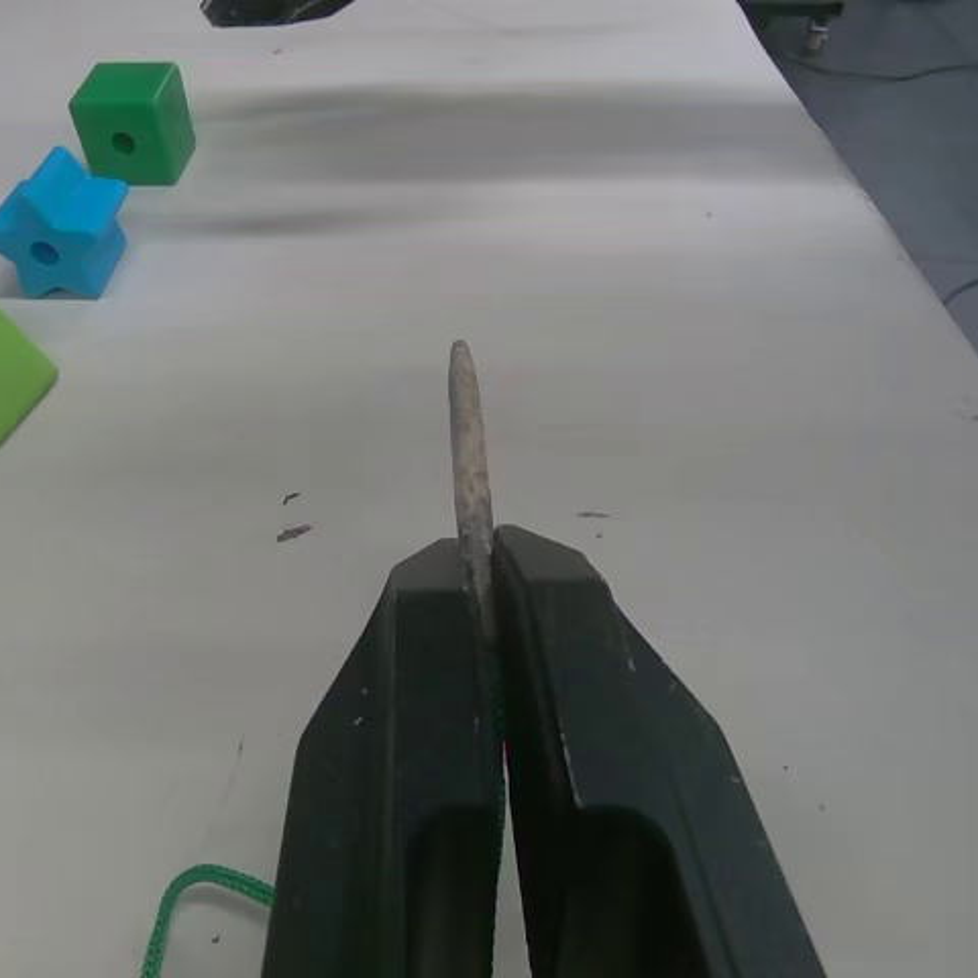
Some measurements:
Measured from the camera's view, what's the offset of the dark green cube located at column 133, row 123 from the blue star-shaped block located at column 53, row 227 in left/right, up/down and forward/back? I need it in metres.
right: 0.007, then up: 0.046, then forward: 0.042
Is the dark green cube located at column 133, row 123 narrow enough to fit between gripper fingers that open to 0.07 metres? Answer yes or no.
Yes
